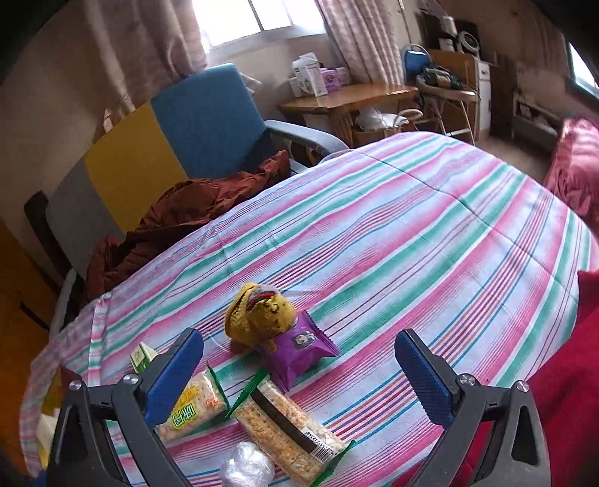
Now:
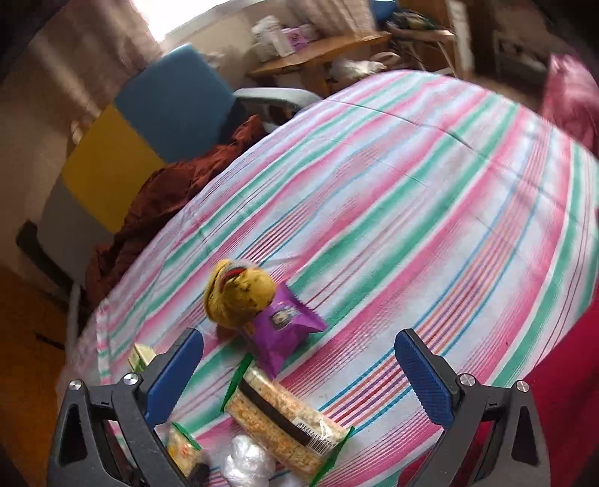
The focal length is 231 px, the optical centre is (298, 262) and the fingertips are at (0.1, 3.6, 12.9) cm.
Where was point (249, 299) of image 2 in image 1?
[275, 320]
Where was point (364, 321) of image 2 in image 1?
[370, 353]
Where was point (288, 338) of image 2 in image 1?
[306, 358]
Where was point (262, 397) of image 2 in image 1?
[275, 407]
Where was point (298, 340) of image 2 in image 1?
[313, 361]
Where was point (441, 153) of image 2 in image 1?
[450, 217]
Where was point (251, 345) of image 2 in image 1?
[266, 361]
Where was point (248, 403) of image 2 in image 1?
[259, 411]
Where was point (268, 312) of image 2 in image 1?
[290, 334]
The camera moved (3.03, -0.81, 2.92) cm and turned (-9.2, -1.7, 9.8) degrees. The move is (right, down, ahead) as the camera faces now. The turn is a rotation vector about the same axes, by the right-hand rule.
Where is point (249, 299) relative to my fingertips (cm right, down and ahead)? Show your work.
Same point in image 1: (275, 320)
Lens distortion: small
Without the rotation = (275, 320) rotated by (9.2, 1.7, -9.8) degrees = (289, 284)
Shift in x = 289 − 249 = 40 px
Pixels from centre = 289 − 298 = -9 px
Depth = (focal length × move right − pixels from centre × move ahead) / shift = (231 × 3.03 − (-9) × 2.92) / 40 = (699.93 − (-26.28)) / 40 = 726.21 / 40 = 18.2 cm
Right of the camera ≈ -4.0 cm
Down from the camera ≈ 3.0 cm
From the fingertips = (right, down, depth) − fingertips = (-4.0, 3.0, 18.2) − (0.1, 3.6, 12.9) = (-4.1, -0.6, 5.3) cm
Between the fingers? no
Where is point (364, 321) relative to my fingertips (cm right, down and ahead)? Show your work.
Same point in image 1: (370, 353)
Lens distortion: too large to triangulate
Depth ≈ 16.9 cm
Right of the camera ≈ 5.1 cm
Down from the camera ≈ 4.6 cm
From the fingertips = (right, down, depth) − fingertips = (5.1, 4.6, 16.9) − (0.1, 3.6, 12.9) = (5.0, 1.0, 4.0) cm
Between the fingers? no
